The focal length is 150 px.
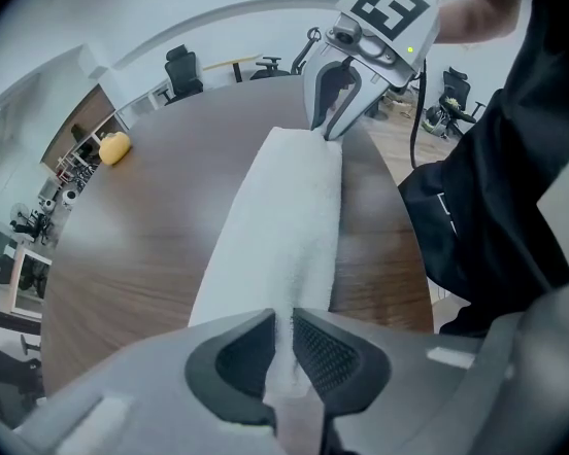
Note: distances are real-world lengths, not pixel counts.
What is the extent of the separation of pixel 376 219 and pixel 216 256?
0.17 metres

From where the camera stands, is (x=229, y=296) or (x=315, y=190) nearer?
(x=229, y=296)

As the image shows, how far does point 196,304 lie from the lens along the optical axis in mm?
122

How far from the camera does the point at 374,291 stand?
4.62 inches

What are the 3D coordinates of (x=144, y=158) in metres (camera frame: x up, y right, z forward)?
(0.162, -0.314, 0.263)

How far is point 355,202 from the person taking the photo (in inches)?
6.33

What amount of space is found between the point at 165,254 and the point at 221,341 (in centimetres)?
14.2

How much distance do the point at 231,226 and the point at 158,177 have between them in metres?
0.19

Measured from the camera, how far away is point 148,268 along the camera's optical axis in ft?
0.47

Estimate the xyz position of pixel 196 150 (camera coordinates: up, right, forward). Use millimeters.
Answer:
(137, -154, 237)

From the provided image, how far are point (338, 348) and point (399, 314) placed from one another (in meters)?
0.09

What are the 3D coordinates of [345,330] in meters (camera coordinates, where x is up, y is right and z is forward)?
(-0.052, 0.031, 0.066)

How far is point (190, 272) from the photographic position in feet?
0.45

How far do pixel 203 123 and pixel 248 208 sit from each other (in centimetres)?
29.8

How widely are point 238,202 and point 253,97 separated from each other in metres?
0.36

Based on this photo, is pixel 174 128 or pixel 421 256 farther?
pixel 174 128

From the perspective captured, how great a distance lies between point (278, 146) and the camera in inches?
7.88

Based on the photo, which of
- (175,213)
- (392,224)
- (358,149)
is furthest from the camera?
(358,149)

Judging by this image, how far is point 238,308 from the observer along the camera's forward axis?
0.12m

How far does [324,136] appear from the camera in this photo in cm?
18.6

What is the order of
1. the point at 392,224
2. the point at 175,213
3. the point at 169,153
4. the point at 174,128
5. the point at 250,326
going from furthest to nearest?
the point at 174,128, the point at 169,153, the point at 175,213, the point at 392,224, the point at 250,326

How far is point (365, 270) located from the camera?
0.13 m

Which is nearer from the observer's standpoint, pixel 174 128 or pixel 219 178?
pixel 219 178
